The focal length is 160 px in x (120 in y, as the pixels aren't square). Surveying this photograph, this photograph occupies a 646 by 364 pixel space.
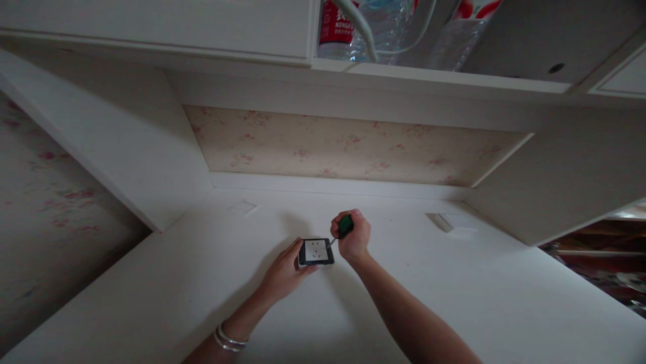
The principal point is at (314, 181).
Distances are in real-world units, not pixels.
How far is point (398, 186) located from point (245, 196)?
661 millimetres

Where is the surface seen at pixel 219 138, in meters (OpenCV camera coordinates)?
(-0.339, -0.203, 0.559)

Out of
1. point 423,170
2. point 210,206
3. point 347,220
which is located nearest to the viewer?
point 347,220

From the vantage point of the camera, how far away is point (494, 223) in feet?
2.089

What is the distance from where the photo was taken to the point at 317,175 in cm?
68.0

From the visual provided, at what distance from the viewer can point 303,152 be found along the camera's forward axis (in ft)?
1.961

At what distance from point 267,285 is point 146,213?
19.10 inches

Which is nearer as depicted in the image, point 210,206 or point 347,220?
point 347,220

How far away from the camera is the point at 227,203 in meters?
0.594

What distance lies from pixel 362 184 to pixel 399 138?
0.887ft

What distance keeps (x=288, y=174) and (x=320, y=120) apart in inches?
12.16

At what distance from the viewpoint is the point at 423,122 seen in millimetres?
513

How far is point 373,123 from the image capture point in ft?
1.707

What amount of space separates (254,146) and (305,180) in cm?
26.9

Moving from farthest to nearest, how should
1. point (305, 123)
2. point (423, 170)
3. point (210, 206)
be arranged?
point (423, 170), point (210, 206), point (305, 123)

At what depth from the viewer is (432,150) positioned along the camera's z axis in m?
0.602

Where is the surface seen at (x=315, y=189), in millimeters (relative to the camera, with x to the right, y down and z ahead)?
(2, 49, 665)

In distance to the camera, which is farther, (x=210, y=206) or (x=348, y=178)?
(x=348, y=178)

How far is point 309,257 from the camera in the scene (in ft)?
1.261

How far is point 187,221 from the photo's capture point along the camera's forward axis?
0.516 metres

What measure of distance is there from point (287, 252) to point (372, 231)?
0.360 m

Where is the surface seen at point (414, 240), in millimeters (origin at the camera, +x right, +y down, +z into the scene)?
(365, 287, 570)

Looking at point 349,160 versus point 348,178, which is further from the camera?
point 348,178
